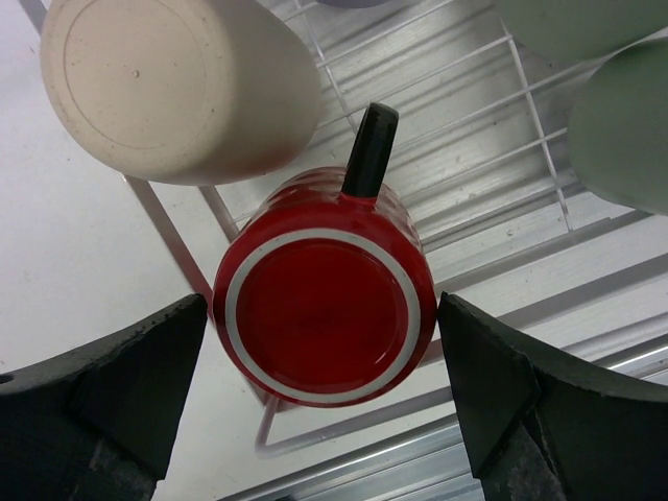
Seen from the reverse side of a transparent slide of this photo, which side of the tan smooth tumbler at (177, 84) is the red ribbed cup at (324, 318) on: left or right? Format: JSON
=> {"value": "left"}
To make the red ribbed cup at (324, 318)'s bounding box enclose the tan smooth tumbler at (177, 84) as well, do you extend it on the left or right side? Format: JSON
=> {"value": "left"}
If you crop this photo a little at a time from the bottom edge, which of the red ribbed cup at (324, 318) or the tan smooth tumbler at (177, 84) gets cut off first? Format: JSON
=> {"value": "the red ribbed cup"}
